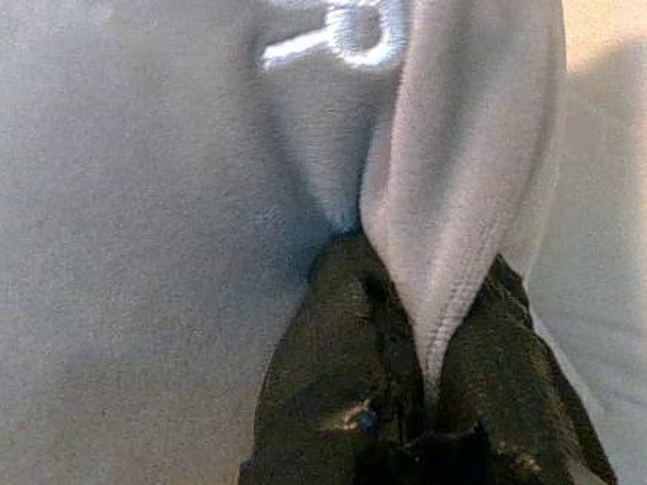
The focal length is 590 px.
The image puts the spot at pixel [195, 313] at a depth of 8.8 centimeters.
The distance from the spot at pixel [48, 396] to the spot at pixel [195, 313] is 2.1 centimeters.
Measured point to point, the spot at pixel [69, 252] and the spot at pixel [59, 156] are 1.7 centimeters apart.
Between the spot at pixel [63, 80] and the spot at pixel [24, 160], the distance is 1.5 centimeters.
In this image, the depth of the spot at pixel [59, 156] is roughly 9.5 centimeters.
